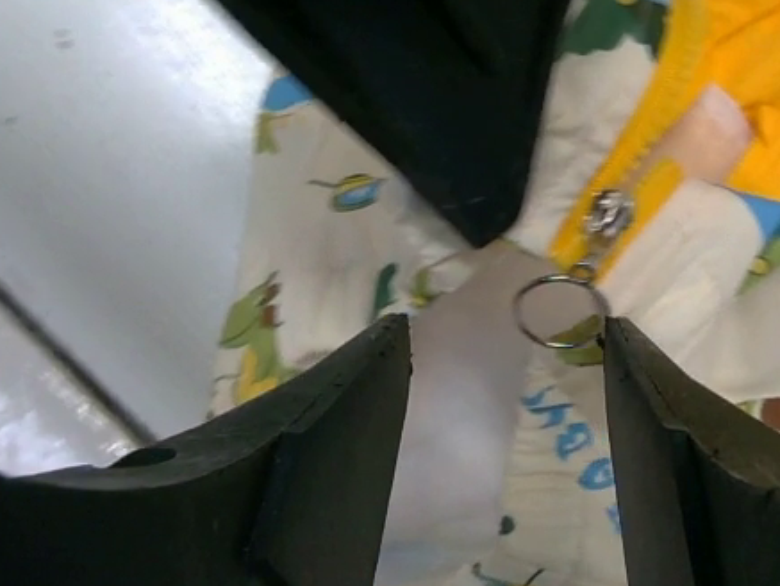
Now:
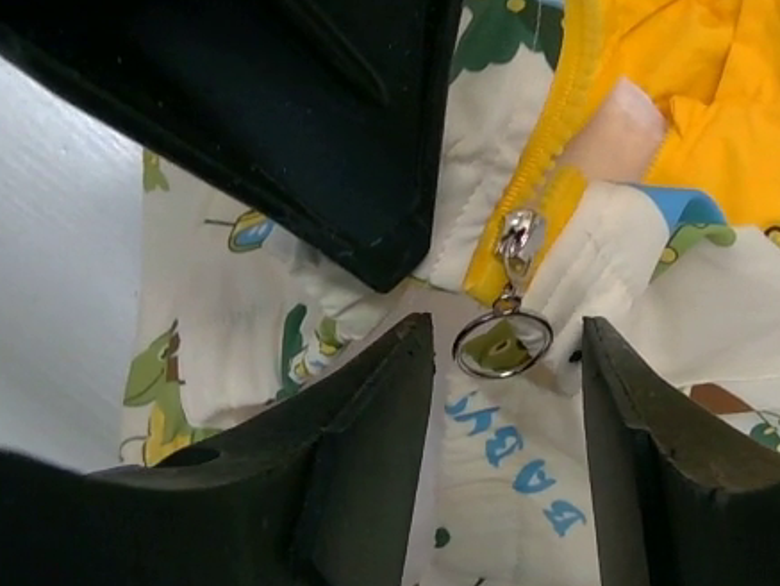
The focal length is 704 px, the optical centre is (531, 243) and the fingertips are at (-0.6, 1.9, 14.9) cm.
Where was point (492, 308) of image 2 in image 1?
[568, 275]
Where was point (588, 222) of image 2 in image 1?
[679, 213]
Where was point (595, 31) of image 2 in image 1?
[696, 30]
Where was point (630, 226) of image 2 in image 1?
[722, 224]
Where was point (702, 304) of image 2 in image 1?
out of view
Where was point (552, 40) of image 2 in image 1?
[657, 34]
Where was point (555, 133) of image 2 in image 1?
[652, 121]
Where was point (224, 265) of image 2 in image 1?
[323, 223]
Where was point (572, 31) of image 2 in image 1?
[676, 27]
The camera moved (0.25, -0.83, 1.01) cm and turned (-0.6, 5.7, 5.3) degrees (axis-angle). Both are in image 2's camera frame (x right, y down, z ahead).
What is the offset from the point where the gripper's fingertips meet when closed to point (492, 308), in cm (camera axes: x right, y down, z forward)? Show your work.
Same point in image 1: (568, 275)
Lens distortion: small
Without the rotation = (568, 275) rotated by (0.6, -5.7, -5.3) degrees = (500, 267)
Disparity in y = 267 - 308 = -41 px
Pixels from centre = 267 - 243 = 24 px
Depth = (focal length * move down - pixels from centre * move ahead) / disparity = (704 * (-0.83) - 24 * 1.01) / (-41) = (-584.32 - 24.24) / (-41) = -608.56 / (-41) = 14.8 cm
Right of the camera = (x - centre x) * depth / focal length = (492 - 531) * 14.8 / 704 = -0.8 cm
Down from the camera = (y - centre y) * depth / focal length = (308 - 243) * 14.8 / 704 = 1.4 cm
Offset = (right, down, depth) - fingertips = (-0.8, 1.4, 14.8) - (-0.6, 1.9, 14.9) = (-0.2, -0.5, -0.1) cm
Between the fingers? yes
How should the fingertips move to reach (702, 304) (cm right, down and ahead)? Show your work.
Same point in image 1: out of view, so can't triangulate
Estimated depth: about 19.7 cm
Right of the camera = (x - centre x) * depth / focal length = (702 - 531) * 19.7 / 704 = 4.8 cm
Down from the camera = (y - centre y) * depth / focal length = (304 - 243) * 19.7 / 704 = 1.7 cm
Offset = (right, down, depth) - fingertips = (4.8, 1.7, 19.7) - (-0.6, 1.9, 14.9) = (5.4, -0.2, 4.8) cm
Between the fingers? no
